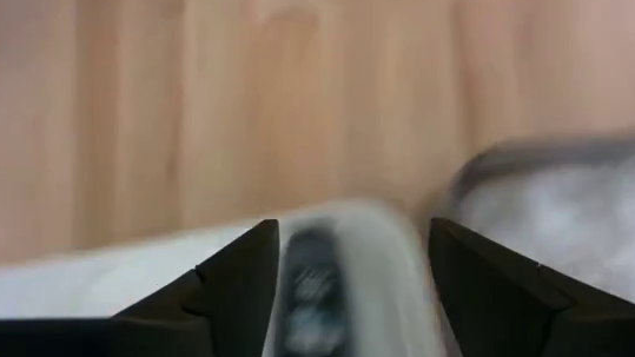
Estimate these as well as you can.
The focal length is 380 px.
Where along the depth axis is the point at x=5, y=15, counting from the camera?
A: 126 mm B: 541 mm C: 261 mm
C
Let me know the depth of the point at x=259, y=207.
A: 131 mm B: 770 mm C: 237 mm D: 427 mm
C
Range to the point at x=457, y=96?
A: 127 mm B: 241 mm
B
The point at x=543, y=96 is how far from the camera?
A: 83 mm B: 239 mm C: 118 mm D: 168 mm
B
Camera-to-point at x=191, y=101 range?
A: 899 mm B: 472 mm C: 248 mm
C
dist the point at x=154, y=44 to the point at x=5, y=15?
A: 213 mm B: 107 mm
B
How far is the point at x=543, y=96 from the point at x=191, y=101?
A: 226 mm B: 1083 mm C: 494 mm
A
